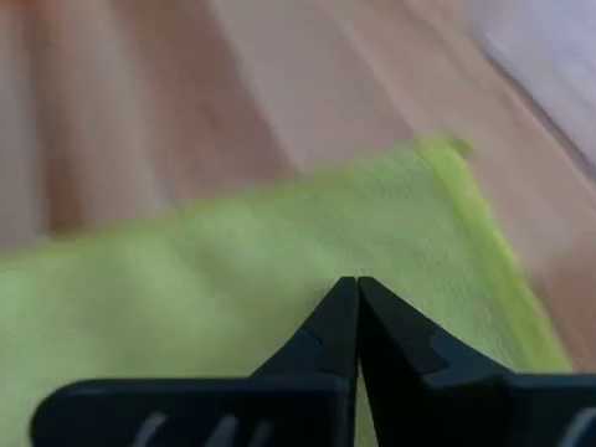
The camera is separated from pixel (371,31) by 6 inches.
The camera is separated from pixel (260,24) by 7 inches.
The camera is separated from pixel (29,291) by 5 inches.
